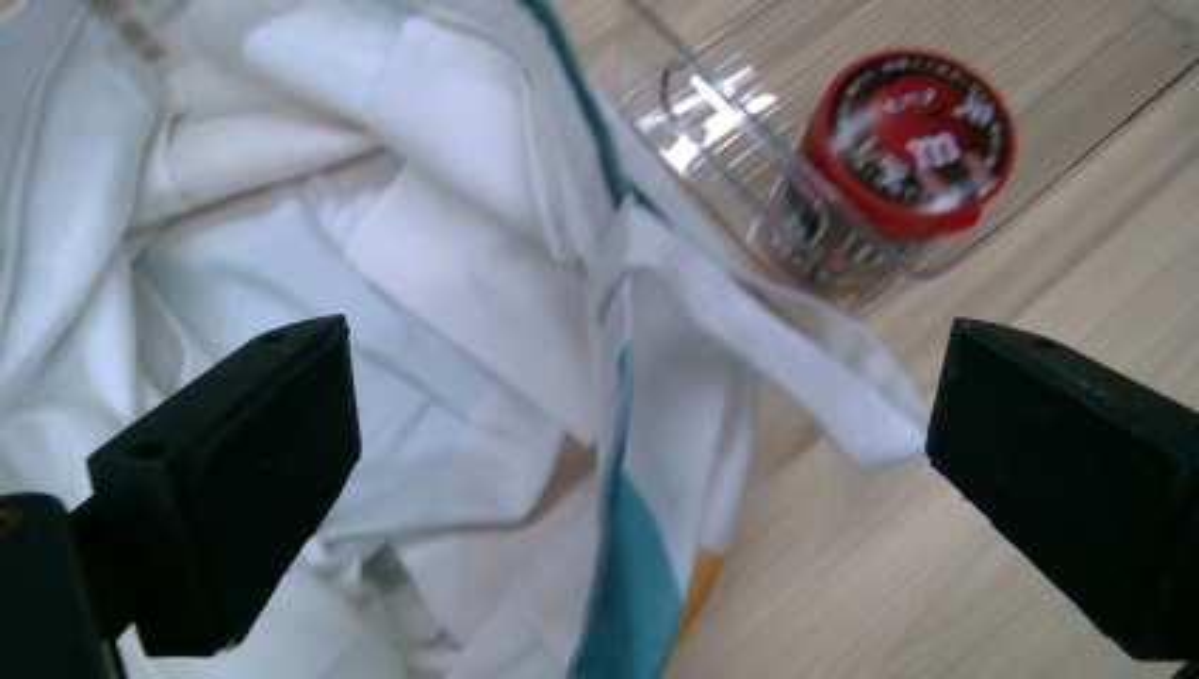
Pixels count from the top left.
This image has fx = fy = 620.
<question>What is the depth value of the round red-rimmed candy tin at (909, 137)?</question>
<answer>198 mm</answer>
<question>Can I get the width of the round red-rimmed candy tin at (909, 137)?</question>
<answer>62 mm</answer>
